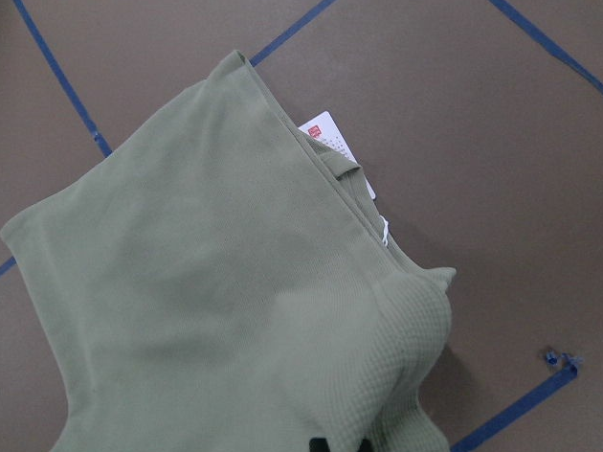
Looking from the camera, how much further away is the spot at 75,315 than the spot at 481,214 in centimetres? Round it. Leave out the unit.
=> 7
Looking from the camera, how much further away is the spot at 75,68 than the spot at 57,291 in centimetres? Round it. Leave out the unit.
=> 7
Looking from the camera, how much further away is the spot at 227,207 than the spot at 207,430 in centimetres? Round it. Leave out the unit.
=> 6
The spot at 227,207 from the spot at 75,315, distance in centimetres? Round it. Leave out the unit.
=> 19
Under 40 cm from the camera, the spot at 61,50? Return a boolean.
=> False
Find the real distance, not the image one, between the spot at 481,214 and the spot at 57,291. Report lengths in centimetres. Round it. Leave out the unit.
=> 42
